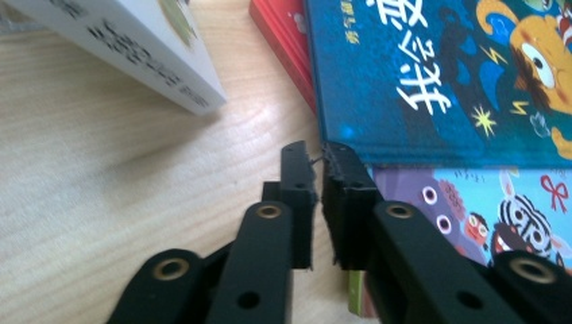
**Question:** For this image, is the pale-blue monster book at column 487, row 208 less than 10 cm away from the camera?
**Answer:** nope

**Question:** distance camera the white book at column 136, row 46
**Answer:** about 7.8 cm

**Question:** Quick one: depth of the blue picture book at column 437, row 74?
**Answer:** about 16.4 cm

**Question:** Could you estimate how much farther the red book at column 283, row 33 is from the camera than point column 68, row 130?
**Answer:** about 3.7 cm

**Question:** What distance is point column 55, row 126 from the camera at?
**Answer:** about 12.3 cm

**Question:** How far into the scene is point column 11, row 128, counting from the camera?
**Answer:** about 11.8 cm

**Question:** Where along the depth axis is point column 413, row 185, counting from the camera?
**Answer:** about 14.7 cm

**Question:** Where along the depth axis is point column 537, row 204, counting from the camera?
**Answer:** about 17.3 cm

